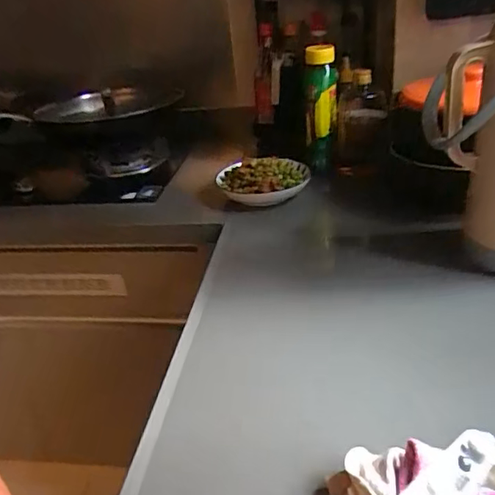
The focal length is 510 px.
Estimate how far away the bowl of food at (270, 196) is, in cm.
93.4
